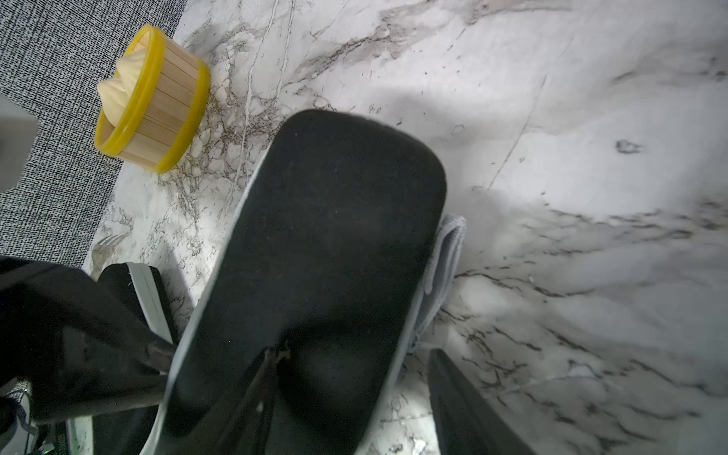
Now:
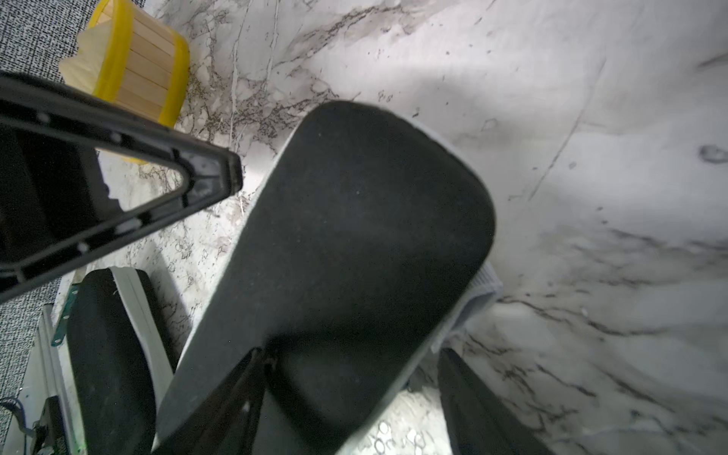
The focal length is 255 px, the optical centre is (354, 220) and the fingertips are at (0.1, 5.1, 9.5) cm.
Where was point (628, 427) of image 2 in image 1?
[566, 374]
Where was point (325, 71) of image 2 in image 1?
[326, 89]
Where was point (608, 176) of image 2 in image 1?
[549, 167]
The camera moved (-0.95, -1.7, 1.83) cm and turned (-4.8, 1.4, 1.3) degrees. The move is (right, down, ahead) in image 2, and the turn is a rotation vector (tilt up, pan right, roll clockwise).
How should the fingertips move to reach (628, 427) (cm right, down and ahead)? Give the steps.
Match in image 1: (566, 374)
Lens distortion: small
Without the rotation = (566, 374) rotated by (4.8, -1.4, -1.3) degrees = (550, 339)
Shift in y = 339 - 427 = -88 px
Pixels from centre = 339 - 220 = 119 px
Depth = (focal length · move down - pixels from centre · move ahead) / shift = (255 · (-1.7) - 119 · 1.83) / (-88) = (-433.5 - 217.77) / (-88) = -651.27 / (-88) = 7.4 cm
Right of the camera ≈ 8.0 cm
Down from the camera ≈ 5.6 cm
Offset = (right, down, depth) - fingertips = (8.0, 5.6, 7.4) - (0.1, 5.1, 9.5) = (7.9, 0.5, -2.1) cm
Between the fingers? no
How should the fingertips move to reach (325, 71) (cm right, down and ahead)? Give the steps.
Match in image 1: (326, 89)
Lens distortion: small
Without the rotation = (326, 89) rotated by (4.8, -1.4, -1.3) degrees = (315, 61)
Shift in x = 315 - 325 = -10 px
Pixels from centre = 315 - 354 = -39 px
Depth = (focal length · move right - pixels from centre · move ahead) / shift = (255 · (-0.95) - (-39) · 1.83) / (-10) = (-242.25 - (-71.37)) / (-10) = -170.88 / (-10) = 17.1 cm
Right of the camera ≈ -1.9 cm
Down from the camera ≈ -9.3 cm
Offset = (right, down, depth) - fingertips = (-1.9, -9.3, 17.1) - (0.1, 5.1, 9.5) = (-2.0, -14.4, 7.6) cm
Between the fingers? no
